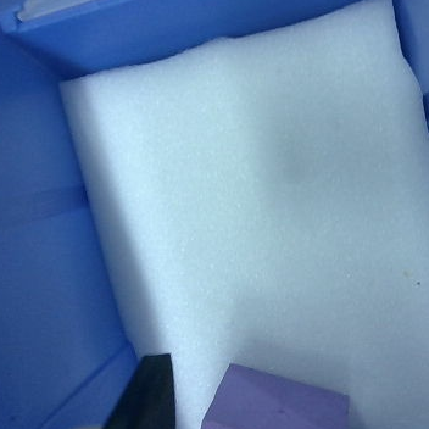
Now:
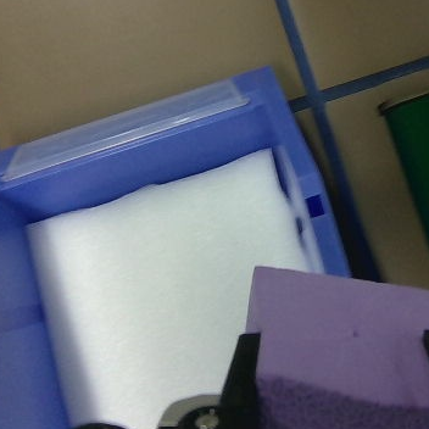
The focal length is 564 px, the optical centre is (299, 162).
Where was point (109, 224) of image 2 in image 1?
[166, 89]
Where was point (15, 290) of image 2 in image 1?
[44, 169]
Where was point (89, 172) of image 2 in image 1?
[139, 13]
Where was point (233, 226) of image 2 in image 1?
[332, 101]
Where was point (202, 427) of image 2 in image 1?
on the gripper
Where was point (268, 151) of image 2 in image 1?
out of view
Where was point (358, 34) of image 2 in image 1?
out of view
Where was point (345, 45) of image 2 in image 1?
out of view
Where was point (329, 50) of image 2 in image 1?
out of view
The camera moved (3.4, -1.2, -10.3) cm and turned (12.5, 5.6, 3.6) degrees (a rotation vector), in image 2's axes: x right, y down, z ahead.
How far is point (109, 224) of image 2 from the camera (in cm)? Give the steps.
Match in image 1: (166, 89)
Lens distortion: small
With the camera's turn undone = (166, 89) rotated by (-12.5, -5.6, -3.6) degrees = (106, 223)
Parallax in x = 106 − 109 = -3 px, too small to triangulate
Estimated depth ≈ 37.3 cm
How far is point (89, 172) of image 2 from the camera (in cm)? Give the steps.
Match in image 1: (139, 13)
Lens distortion: small
With the camera's turn undone = (139, 13) rotated by (-12.5, -5.6, -3.6) degrees = (78, 149)
Parallax in y = 149 − 172 = -23 px
Pixels from centre = 149 − 162 = -13 px
Depth = (focal length × move down − pixels from centre × move ahead) / parallax = (564 × (-1.2) − (-13) × (-10.3)) / (-23) = (-676.8 − 133.9) / (-23) = -810.7 / (-23) = 35.2 cm
